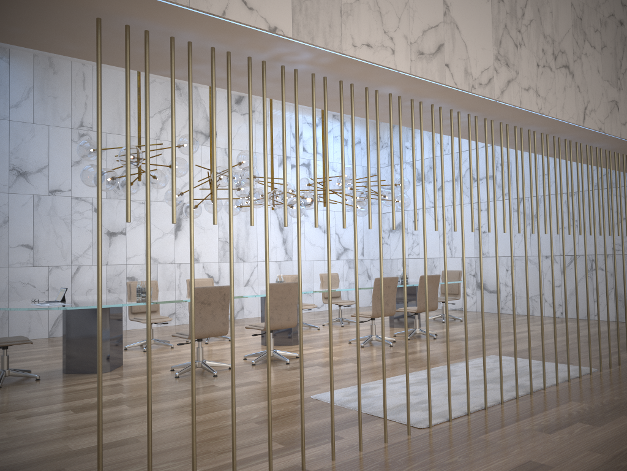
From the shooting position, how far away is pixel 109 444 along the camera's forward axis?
12.5 feet

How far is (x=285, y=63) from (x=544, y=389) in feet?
12.6

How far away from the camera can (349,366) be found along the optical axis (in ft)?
21.1

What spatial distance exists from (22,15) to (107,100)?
819 centimetres

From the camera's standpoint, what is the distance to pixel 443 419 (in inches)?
165

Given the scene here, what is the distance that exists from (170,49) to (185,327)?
8473 millimetres

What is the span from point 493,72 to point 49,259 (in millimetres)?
8222

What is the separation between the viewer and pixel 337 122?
1407 cm

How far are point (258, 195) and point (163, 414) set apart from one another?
370 cm

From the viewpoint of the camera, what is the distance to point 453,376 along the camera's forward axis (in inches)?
222

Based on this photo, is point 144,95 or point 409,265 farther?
point 409,265

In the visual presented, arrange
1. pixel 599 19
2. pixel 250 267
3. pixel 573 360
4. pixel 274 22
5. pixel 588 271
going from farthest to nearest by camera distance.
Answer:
pixel 250 267 → pixel 588 271 → pixel 573 360 → pixel 599 19 → pixel 274 22

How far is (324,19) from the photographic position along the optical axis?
3190 millimetres

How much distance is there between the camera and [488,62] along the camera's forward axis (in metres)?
4.27

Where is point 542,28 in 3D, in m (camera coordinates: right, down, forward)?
(2.04, -1.84, 4.84)

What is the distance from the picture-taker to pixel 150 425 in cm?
268

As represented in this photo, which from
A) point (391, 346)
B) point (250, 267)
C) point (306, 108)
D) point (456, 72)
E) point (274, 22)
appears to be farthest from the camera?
point (306, 108)

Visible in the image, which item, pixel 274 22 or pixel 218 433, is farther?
pixel 218 433

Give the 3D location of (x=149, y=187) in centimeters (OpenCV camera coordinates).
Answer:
(-83, -24, 274)

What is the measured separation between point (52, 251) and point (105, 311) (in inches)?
155

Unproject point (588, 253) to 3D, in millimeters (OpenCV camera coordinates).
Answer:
(5345, 351, 10545)

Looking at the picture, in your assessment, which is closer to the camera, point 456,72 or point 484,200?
point 456,72

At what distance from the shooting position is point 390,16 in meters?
3.56
